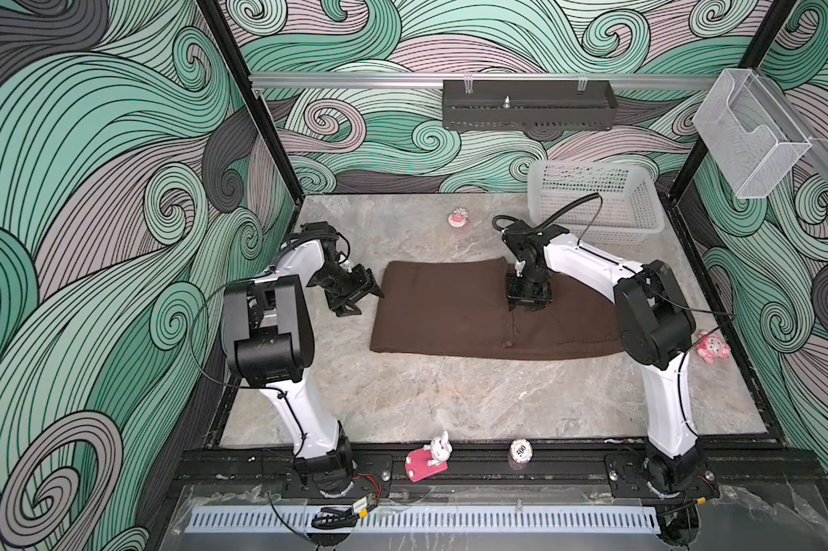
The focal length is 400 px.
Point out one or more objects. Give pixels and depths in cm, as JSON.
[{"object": "small pink white cupcake toy", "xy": [459, 218], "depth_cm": 114.7}, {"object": "black front mounting rail", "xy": [750, 468], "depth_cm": 76.7}, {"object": "pink card with bunny figure", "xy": [430, 460], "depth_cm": 72.1}, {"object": "white slotted cable duct", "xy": [542, 519], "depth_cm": 70.9}]
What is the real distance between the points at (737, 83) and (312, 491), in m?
1.28
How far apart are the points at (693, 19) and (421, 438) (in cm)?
107.7
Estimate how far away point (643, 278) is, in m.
0.59
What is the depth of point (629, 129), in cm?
112.7
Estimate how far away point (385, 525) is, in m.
0.70
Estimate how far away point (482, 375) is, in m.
0.88
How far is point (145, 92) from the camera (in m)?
0.70
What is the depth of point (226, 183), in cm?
92.9
